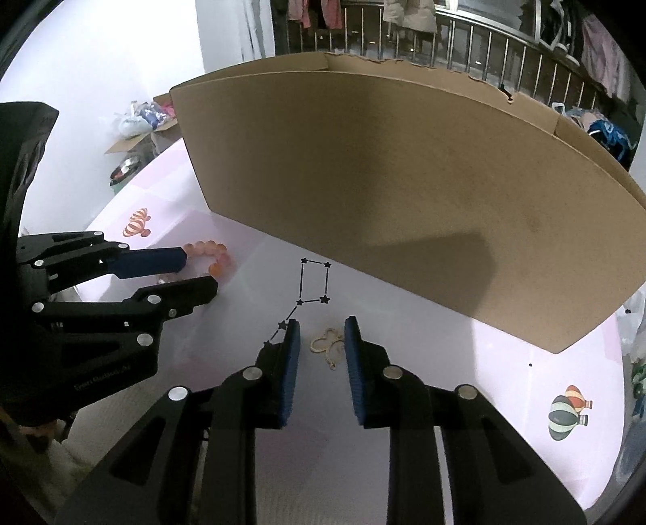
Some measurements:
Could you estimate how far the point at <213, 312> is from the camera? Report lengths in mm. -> Around 139mm
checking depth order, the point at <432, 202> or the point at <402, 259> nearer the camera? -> The point at <432, 202>
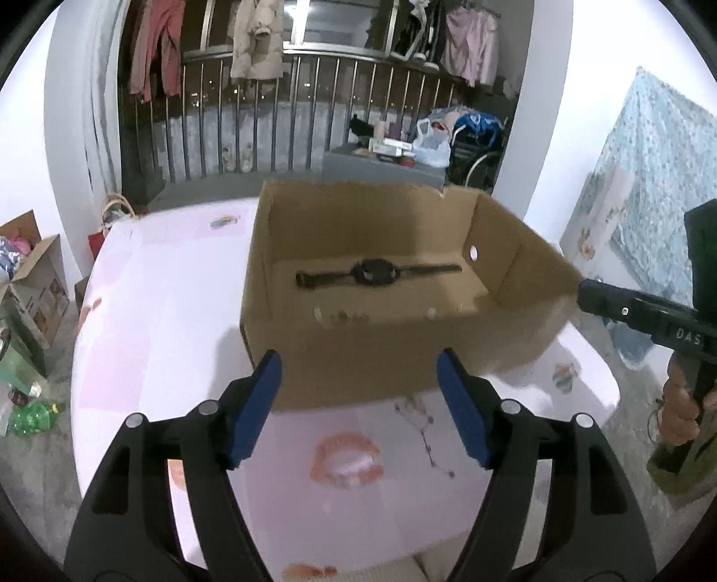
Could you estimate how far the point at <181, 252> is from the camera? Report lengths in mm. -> Around 341mm
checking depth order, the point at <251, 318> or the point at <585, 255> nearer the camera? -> The point at <251, 318>
